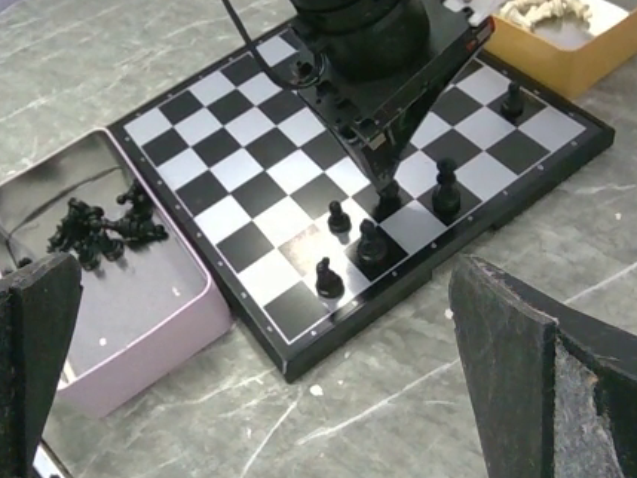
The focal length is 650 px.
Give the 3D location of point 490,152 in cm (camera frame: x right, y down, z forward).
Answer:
(12.0, -6.1, 45.3)

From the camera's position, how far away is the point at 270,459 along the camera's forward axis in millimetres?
375

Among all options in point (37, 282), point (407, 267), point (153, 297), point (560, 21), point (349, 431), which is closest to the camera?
point (37, 282)

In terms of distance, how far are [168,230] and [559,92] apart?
311mm

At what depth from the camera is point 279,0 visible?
2.044 feet

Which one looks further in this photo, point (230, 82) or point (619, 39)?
point (230, 82)

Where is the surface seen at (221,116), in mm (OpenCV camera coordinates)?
(-80, -101, 519)

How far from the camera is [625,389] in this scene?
0.250 feet

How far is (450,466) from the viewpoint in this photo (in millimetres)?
358

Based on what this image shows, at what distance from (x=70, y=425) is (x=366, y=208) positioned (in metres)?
0.237

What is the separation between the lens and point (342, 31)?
0.984ft

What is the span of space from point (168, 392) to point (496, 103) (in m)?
0.308

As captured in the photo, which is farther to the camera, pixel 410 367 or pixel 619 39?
pixel 619 39

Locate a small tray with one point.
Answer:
[612, 24]

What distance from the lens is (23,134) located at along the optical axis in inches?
22.65

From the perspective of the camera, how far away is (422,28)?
0.321 metres

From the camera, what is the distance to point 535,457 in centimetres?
10.4

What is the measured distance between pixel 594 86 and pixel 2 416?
0.487m
